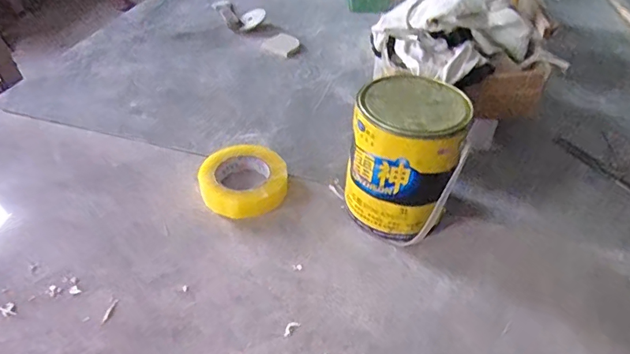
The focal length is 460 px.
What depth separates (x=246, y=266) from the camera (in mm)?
592

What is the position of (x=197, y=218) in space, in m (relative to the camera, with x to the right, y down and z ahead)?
(-0.164, 0.059, 0.651)

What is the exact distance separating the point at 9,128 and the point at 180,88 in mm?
290

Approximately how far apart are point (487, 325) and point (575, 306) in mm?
112

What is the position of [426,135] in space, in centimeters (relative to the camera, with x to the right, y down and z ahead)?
(12.4, -4.7, 51.7)

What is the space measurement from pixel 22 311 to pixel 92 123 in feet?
1.24

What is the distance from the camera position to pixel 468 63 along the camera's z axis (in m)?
0.64

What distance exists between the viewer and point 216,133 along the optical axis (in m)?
0.78

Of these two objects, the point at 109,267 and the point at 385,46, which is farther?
the point at 385,46

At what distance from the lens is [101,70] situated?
914 millimetres

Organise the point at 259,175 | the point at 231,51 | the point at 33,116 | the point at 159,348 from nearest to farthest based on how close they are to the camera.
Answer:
the point at 159,348
the point at 259,175
the point at 33,116
the point at 231,51

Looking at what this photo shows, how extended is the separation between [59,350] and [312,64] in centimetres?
67.8

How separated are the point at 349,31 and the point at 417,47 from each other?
445 mm

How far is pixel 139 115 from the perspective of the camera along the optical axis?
0.84 meters

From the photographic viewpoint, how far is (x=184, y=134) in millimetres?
784

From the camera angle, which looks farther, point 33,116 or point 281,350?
point 33,116

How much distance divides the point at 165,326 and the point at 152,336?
0.055 feet

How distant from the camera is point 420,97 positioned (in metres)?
0.57

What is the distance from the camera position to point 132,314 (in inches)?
21.24

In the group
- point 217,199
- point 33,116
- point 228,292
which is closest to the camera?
point 228,292

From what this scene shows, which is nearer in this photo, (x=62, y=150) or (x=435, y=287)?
(x=435, y=287)

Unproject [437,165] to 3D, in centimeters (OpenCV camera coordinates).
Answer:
(14.1, -1.4, 53.8)

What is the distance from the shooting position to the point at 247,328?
0.53 metres
